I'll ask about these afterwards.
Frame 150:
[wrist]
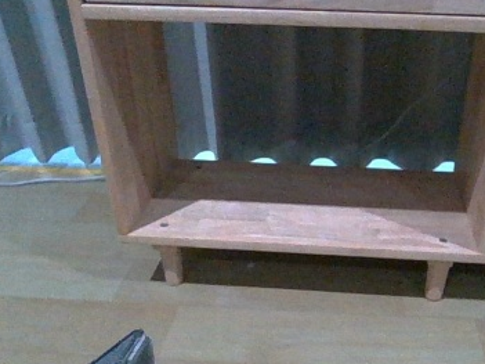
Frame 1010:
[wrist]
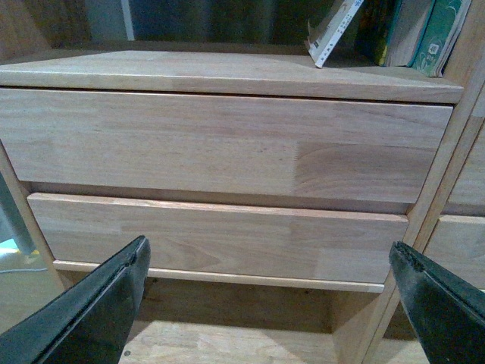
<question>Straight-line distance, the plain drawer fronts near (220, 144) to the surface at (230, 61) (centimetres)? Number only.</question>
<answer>13.0</answer>
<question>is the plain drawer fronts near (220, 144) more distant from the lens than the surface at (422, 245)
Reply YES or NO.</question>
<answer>NO.</answer>
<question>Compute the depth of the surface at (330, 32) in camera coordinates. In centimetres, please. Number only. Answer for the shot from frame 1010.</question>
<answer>39.4</answer>
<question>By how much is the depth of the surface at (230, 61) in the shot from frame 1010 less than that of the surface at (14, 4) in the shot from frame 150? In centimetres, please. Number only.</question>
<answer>79.7</answer>
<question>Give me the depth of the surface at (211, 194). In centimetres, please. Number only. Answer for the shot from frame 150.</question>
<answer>104.8</answer>
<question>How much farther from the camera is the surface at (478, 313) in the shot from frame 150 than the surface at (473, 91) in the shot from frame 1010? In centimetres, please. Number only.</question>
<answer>52.5</answer>
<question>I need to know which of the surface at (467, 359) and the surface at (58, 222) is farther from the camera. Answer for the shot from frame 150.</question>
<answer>surface at (58, 222)</answer>
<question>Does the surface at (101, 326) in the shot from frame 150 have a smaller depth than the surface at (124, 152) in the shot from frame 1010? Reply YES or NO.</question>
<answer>NO.</answer>
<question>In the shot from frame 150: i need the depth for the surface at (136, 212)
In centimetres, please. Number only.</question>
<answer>98.0</answer>
